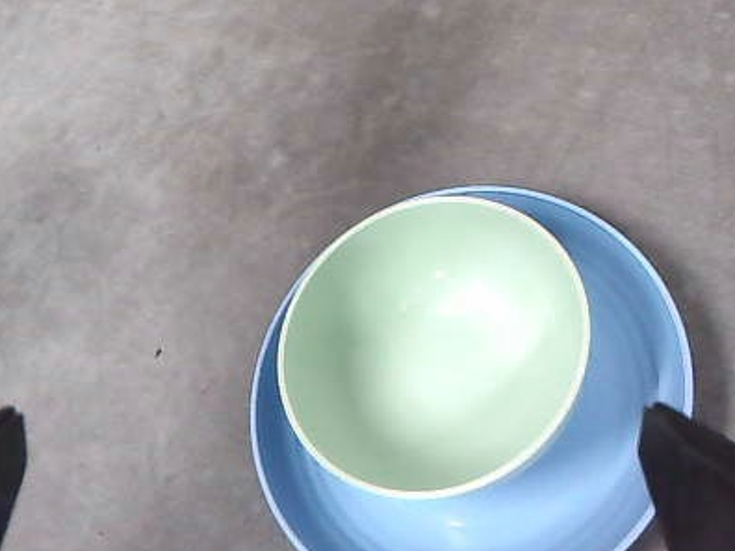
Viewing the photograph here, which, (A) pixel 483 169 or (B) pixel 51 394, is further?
(B) pixel 51 394

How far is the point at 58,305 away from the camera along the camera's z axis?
51.7 cm

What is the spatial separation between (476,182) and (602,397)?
0.443 ft

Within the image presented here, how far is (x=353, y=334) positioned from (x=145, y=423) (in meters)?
0.133

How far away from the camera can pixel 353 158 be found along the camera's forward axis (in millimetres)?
485

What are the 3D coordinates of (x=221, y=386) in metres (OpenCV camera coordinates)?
(-0.078, 0.059, 0.448)

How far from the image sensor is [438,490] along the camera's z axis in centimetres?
33.5

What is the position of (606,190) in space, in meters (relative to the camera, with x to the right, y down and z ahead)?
(0.118, -0.043, 0.419)

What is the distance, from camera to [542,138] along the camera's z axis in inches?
17.53

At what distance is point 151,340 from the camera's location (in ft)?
1.566

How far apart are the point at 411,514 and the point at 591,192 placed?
0.590 feet

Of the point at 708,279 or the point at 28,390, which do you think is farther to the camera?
the point at 28,390

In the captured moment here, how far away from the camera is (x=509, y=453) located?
0.369 metres

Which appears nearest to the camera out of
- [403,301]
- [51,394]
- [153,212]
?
[403,301]

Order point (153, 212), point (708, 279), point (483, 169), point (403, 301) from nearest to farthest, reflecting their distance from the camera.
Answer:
point (708, 279)
point (403, 301)
point (483, 169)
point (153, 212)

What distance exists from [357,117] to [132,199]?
15.8 cm

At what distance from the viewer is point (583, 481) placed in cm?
35.8

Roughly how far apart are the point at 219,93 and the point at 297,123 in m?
0.072

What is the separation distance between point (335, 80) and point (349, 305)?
0.178m

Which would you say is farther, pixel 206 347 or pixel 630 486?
pixel 206 347

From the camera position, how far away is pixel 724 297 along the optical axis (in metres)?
0.376

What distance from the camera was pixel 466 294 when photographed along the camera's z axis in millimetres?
411

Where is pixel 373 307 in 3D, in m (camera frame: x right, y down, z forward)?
(0.003, 0.016, 0.414)
